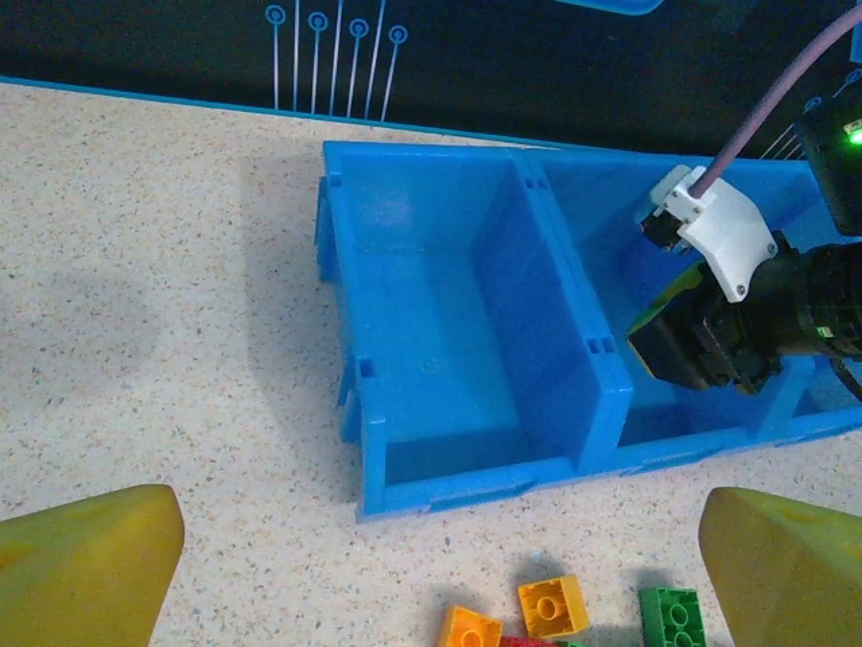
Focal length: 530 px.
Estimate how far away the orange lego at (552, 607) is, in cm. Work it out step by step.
True size: about 3.9 cm
Opposite edges: (524, 615), (582, 600)
Apparent size = sqrt((582 - 524)^2 + (615 - 600)^2) = 60 px
Distance = focal length * true size / apparent size = 530 * 3.9 / 60 = 34.5 cm
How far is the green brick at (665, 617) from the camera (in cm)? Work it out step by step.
True size: about 3.7 cm
Opposite edges: (643, 617), (701, 617)
Apparent size = 701 - 643 = 58 px
Distance = focal length * true size / apparent size = 530 * 3.7 / 58 = 33.8 cm
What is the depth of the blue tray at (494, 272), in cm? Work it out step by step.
True size: about 24.0 cm
Opposite edges: (564, 151), (608, 472)
Apparent size = sqrt((608 - 564)^2 + (472 - 151)^2) = 324 px
Distance = focal length * true size / apparent size = 530 * 24.0 / 324 = 39.3 cm
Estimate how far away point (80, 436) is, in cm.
33.1
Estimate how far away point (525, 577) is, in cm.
35.3
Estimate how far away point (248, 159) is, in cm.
47.9
